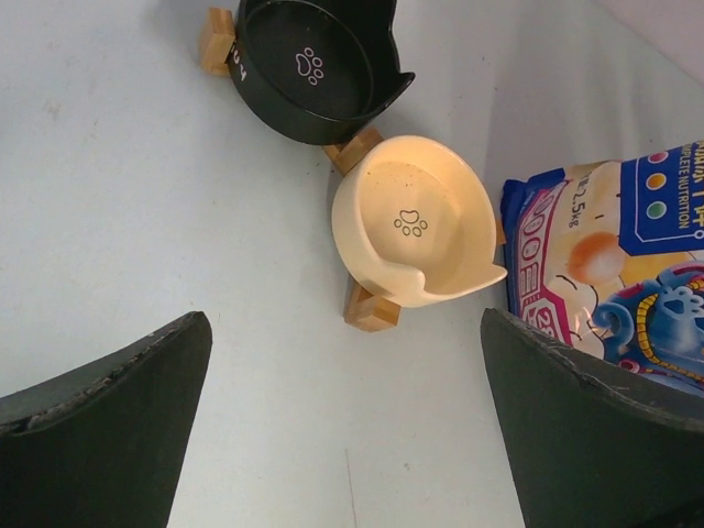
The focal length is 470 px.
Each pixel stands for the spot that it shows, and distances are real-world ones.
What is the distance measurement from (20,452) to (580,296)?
331mm

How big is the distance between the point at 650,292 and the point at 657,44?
0.594 metres

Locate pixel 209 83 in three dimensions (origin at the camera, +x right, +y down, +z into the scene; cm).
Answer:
(-10.5, -13.3, 34.6)

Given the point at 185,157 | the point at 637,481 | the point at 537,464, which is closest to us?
the point at 637,481

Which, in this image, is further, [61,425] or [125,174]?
[125,174]

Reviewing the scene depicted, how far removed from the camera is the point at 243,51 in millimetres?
311

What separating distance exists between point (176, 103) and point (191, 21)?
7.3cm

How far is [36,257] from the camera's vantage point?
0.878 feet

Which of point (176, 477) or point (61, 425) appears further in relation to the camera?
point (176, 477)

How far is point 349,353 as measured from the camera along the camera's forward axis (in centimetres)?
34.6

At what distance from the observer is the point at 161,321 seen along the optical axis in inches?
11.45

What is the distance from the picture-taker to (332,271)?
14.00 inches

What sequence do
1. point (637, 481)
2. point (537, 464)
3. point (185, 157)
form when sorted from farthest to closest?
point (185, 157) > point (537, 464) > point (637, 481)

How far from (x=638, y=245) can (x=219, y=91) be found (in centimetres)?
30.7

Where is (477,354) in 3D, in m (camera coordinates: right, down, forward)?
(0.107, 0.077, 0.402)

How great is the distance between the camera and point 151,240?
0.300m

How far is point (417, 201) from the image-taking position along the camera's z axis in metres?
0.378

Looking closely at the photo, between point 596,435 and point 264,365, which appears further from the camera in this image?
point 264,365

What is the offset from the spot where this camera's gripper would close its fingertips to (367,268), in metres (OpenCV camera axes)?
(0.013, -0.016, 0.170)

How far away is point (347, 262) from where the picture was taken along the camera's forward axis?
0.338 metres

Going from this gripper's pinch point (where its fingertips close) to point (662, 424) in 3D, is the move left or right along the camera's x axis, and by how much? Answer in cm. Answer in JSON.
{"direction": "right", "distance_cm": 4.6}

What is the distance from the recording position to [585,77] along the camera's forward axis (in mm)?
592

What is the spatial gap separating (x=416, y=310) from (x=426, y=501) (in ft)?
0.463

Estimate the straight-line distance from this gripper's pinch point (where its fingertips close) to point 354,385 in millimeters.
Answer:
204

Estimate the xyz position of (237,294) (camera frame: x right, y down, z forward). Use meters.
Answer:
(-0.077, 0.020, 0.317)

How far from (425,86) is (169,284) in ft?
0.991

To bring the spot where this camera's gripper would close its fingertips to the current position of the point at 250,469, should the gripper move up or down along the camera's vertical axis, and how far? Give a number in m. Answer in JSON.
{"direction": "down", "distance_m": 0.109}
